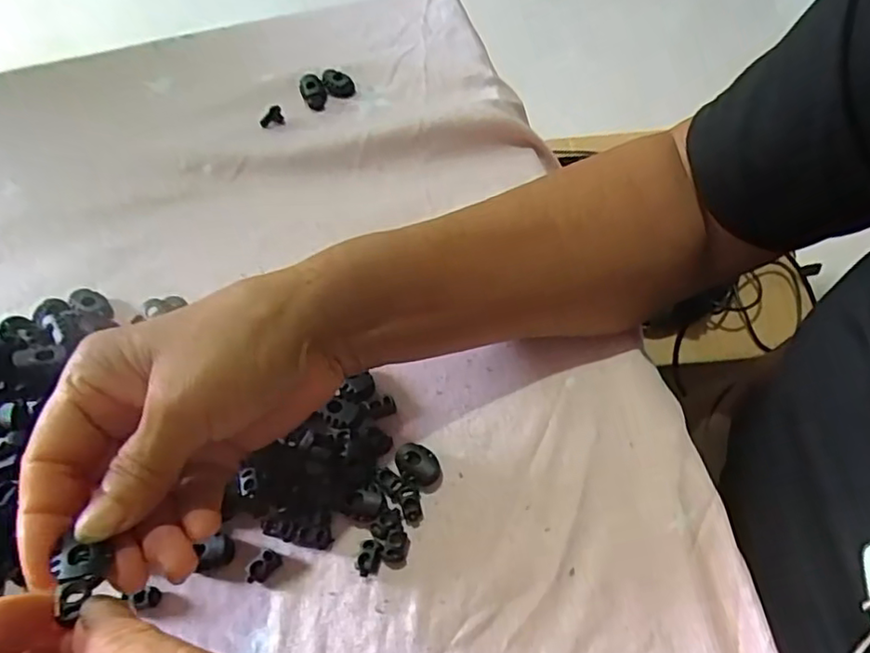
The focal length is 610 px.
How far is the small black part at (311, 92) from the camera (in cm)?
43.3
